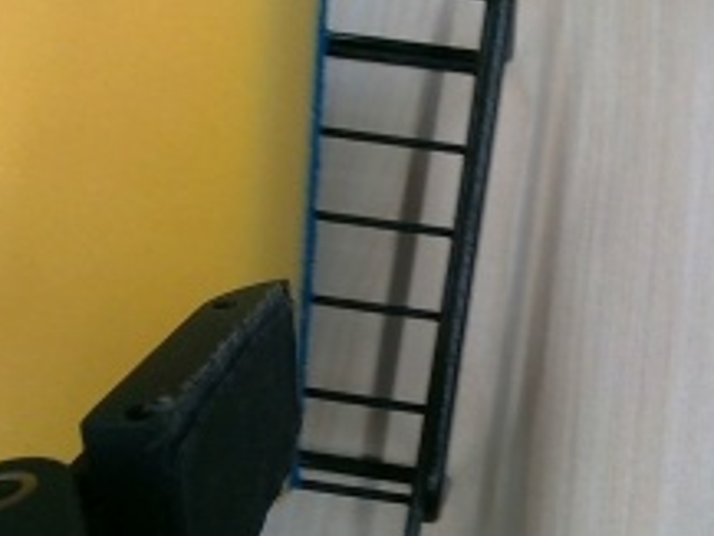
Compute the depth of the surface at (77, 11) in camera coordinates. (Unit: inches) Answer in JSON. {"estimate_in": 5.0}
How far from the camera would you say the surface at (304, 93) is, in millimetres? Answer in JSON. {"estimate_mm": 132}
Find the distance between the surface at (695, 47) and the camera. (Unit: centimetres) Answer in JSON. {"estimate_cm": 17.2}
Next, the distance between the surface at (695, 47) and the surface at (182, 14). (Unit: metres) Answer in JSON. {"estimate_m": 0.125}
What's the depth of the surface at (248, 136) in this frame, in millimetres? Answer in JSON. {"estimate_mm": 119}
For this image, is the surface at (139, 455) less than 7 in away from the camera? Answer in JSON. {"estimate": true}
